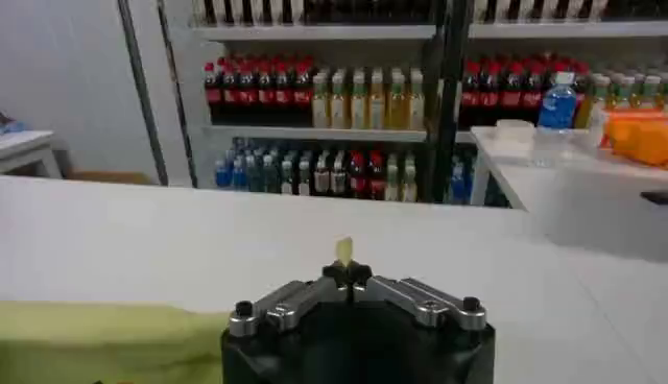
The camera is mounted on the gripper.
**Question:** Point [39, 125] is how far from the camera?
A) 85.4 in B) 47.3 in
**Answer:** A

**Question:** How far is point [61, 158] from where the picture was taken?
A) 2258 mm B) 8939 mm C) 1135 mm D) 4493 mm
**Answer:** A

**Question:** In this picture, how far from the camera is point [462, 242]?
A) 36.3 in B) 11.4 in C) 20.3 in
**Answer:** C

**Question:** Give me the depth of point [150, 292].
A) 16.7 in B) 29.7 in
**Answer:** A

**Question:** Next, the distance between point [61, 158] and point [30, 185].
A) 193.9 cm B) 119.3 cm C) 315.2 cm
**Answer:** A

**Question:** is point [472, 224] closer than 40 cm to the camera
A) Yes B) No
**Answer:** B

